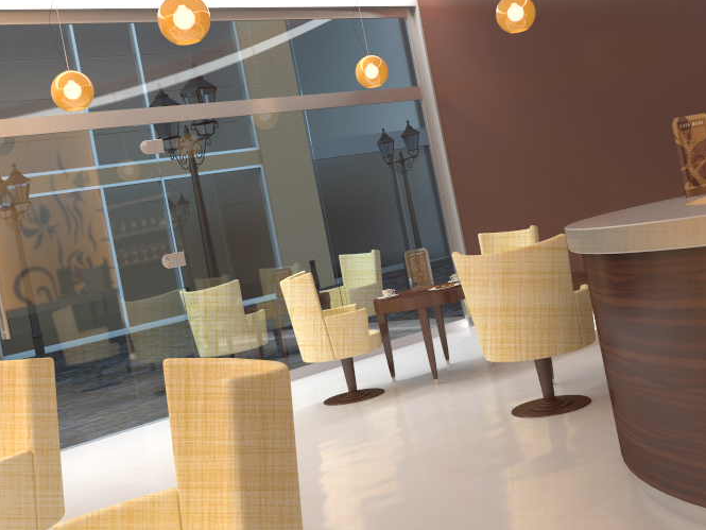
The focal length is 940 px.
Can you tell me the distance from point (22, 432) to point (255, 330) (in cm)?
450

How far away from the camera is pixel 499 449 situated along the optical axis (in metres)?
4.94

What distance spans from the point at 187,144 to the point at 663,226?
5869 mm

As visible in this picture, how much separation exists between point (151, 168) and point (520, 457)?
4629 millimetres

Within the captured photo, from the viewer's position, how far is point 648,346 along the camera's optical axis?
341cm

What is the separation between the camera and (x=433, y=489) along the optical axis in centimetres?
448

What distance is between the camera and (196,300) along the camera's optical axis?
27.2 feet

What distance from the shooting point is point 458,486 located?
14.5ft

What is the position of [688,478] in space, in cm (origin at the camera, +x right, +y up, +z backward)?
(118, -75, -335)

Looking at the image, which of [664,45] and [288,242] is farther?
[288,242]

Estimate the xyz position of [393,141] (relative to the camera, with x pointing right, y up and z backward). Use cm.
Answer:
(42, 128, -975)

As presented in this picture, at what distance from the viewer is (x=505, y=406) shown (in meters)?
5.93

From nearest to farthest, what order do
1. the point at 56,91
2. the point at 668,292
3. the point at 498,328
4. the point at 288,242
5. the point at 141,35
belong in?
1. the point at 668,292
2. the point at 498,328
3. the point at 56,91
4. the point at 141,35
5. the point at 288,242

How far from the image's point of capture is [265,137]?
8.83 meters

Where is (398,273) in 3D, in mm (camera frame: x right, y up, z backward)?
(468, -84, -9644)

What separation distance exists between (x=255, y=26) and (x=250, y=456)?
7.41 metres

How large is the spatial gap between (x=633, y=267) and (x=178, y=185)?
5.54 metres

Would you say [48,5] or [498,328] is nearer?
[498,328]

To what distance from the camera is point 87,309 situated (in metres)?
7.70

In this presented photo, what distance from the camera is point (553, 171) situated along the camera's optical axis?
8.94m

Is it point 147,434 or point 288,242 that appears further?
point 288,242

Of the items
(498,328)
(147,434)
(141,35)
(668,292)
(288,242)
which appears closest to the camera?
(668,292)

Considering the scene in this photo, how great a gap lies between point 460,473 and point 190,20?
9.29 feet
